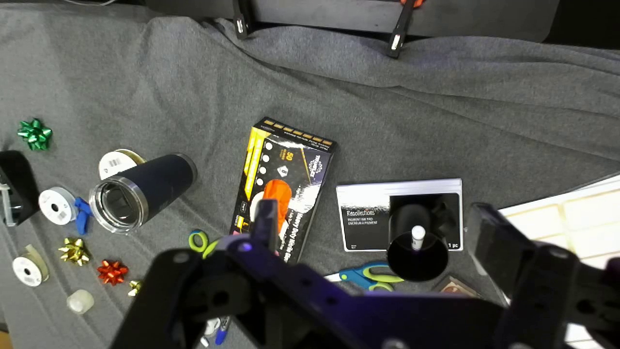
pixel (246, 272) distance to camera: 104 millimeters
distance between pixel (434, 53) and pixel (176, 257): 498 millimeters
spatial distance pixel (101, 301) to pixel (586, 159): 1067 millimeters
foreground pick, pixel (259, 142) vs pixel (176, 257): pixel (176, 257)
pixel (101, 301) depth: 906 millimeters
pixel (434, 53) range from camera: 506 millimeters
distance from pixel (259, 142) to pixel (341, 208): 183 millimeters
